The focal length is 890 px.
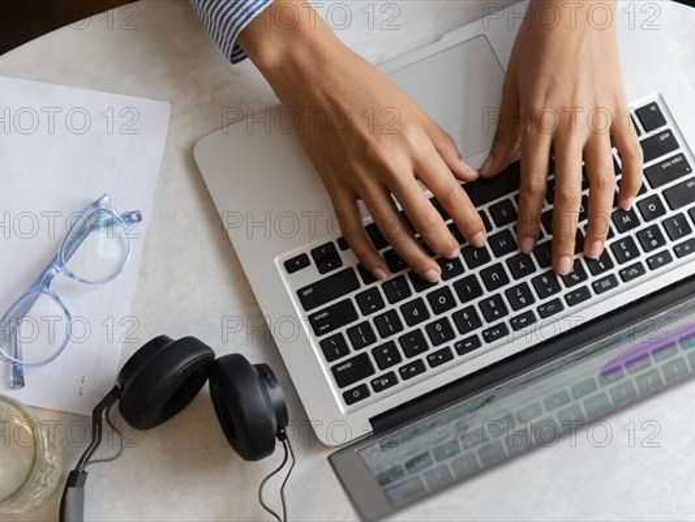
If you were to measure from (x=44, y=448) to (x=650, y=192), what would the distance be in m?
0.54

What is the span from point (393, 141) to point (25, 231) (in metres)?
0.33

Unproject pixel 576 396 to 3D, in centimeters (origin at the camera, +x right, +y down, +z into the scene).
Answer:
(17, 10, 66)

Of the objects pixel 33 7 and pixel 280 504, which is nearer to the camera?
pixel 280 504

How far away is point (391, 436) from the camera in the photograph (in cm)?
66

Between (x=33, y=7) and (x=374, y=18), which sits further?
(x=33, y=7)

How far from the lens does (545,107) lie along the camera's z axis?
76 cm

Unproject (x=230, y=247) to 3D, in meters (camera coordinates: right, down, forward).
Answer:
(-0.10, -0.01, 0.78)

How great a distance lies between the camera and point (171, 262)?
783 mm

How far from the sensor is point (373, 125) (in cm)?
77

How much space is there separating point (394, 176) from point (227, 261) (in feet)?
0.54

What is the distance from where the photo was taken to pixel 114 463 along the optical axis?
0.75 metres

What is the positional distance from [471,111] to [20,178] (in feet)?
1.32

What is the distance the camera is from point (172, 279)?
781mm

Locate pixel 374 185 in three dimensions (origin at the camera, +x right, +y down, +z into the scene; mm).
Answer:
(23, -64, 757)

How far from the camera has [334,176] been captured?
76 centimetres

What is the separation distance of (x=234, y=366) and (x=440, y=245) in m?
0.19

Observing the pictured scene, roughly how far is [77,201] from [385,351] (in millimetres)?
303

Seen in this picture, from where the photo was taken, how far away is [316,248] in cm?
75

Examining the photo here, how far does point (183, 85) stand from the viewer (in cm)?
80
